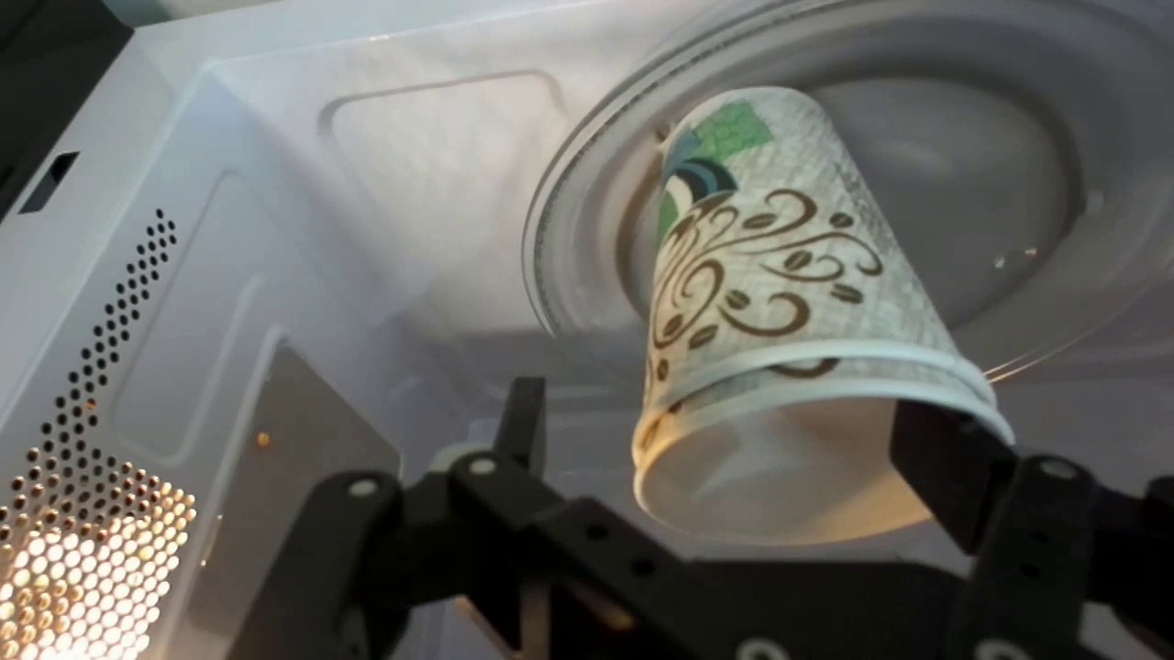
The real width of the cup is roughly 3 in.
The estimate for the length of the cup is 5 in.
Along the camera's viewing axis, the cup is 6 in out.
